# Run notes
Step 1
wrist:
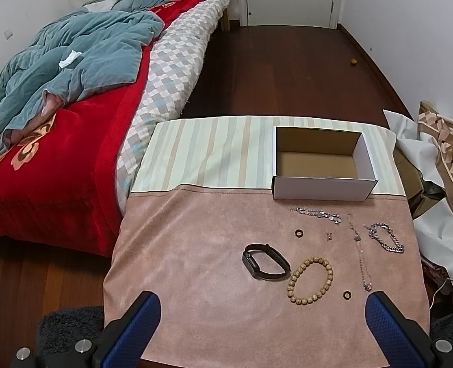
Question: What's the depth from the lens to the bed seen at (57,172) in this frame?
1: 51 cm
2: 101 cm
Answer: 1

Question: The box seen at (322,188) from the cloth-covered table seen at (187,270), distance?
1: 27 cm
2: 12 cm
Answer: 1

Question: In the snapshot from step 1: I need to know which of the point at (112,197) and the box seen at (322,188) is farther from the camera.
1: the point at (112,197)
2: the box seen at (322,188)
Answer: 1

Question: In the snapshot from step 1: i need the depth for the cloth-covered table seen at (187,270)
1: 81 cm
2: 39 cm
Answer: 2

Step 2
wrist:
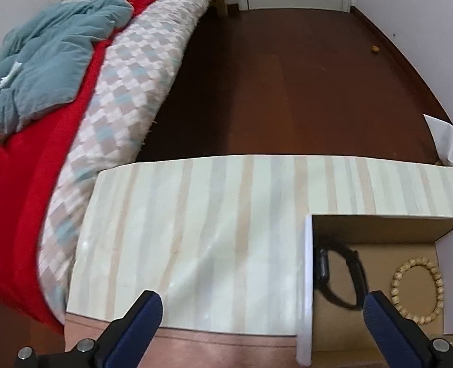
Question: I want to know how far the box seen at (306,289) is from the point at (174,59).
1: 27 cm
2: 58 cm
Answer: 2

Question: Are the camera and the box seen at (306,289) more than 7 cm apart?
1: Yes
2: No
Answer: 1

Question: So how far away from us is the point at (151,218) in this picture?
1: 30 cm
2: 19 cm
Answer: 1

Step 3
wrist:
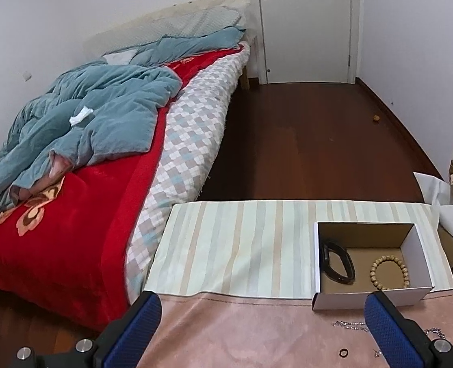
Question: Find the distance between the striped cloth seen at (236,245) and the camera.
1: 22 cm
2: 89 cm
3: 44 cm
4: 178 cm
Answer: 3

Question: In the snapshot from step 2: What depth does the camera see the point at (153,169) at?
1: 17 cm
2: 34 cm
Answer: 2

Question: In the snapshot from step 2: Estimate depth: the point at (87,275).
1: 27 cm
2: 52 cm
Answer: 1

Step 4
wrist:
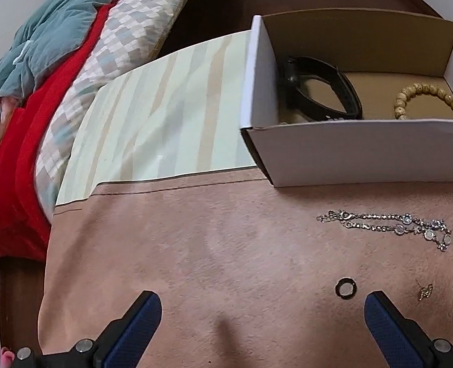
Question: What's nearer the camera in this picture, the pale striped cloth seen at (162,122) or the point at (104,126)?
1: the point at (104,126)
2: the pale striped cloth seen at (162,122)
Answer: 2

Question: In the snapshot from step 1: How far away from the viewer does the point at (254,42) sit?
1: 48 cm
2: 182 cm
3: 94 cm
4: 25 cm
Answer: 2

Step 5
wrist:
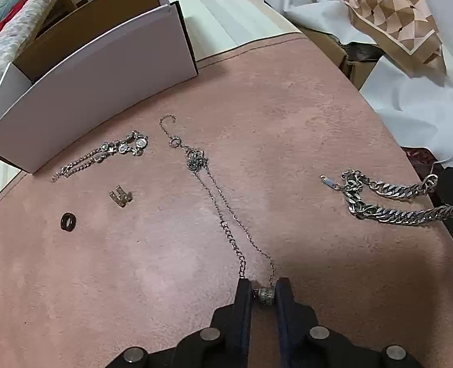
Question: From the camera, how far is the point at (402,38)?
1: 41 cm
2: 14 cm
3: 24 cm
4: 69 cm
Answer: 1

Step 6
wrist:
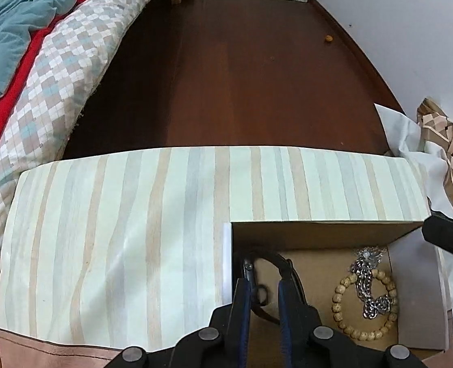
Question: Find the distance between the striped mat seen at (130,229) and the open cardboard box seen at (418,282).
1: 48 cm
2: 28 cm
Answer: 2

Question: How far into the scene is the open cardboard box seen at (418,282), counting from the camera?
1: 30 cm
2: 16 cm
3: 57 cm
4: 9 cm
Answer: 2

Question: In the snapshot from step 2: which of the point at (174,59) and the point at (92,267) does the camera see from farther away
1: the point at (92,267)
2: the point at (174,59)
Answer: 2

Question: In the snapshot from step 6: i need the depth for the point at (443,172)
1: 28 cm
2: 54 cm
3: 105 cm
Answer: 2

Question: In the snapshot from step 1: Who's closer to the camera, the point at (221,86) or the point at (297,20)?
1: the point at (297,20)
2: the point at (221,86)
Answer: 2

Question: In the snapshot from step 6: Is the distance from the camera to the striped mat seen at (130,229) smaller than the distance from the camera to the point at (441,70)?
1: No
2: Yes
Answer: 2

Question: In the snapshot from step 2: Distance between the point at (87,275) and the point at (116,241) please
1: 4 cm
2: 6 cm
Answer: 2

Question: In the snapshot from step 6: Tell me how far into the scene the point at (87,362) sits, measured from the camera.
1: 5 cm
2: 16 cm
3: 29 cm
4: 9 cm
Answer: 2

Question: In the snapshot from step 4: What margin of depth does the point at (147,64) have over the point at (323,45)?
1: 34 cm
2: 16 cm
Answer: 2

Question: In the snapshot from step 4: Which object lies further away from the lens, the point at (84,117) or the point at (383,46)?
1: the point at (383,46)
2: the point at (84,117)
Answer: 2

